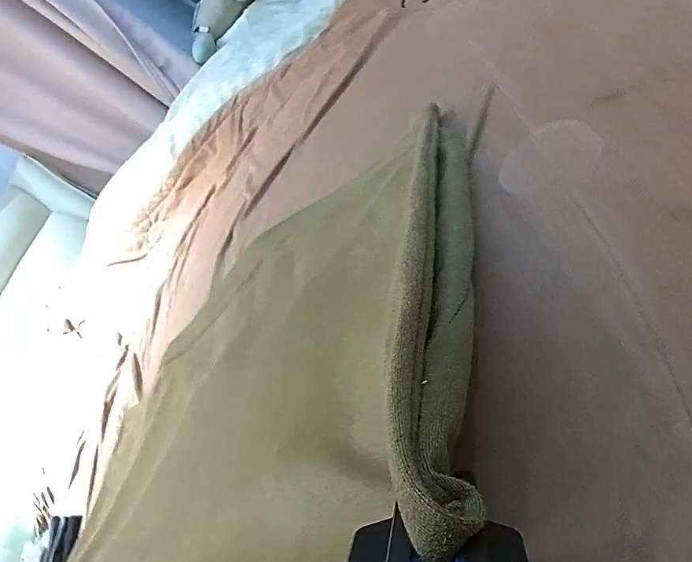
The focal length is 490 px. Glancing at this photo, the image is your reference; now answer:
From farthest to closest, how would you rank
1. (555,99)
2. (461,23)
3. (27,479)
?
(27,479), (461,23), (555,99)

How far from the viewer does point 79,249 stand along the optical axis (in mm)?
1595

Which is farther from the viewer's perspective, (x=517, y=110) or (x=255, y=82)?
(x=255, y=82)

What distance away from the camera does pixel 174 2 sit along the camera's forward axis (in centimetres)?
179.2

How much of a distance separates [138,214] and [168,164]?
15.4cm

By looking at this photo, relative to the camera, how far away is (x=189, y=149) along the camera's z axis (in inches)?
43.25

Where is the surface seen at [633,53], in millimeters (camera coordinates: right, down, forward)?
(160, -145, 243)

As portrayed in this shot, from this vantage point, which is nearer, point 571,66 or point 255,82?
point 571,66

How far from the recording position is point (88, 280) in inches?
49.97

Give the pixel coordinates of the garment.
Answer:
(254, 398)

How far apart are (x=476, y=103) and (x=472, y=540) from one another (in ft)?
1.00

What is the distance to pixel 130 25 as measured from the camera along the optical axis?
1.42m

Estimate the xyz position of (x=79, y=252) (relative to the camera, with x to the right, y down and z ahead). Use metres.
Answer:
(-0.939, -0.135, 1.589)

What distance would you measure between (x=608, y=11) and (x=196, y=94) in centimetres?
117.1

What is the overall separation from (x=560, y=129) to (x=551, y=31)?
0.405 ft

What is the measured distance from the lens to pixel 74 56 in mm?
1462

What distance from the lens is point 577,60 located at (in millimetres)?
278

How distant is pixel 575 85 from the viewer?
0.872 ft
